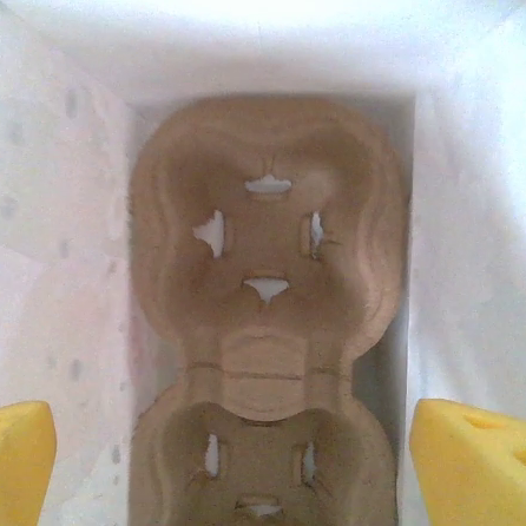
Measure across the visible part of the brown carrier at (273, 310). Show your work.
Real span ≈ 9.8 cm
Edge pixels: (144, 310), (396, 310)
Span in the image = 396 − 144 = 252 px
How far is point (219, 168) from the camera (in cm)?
20.1
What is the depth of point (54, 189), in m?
0.135
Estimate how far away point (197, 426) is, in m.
0.217
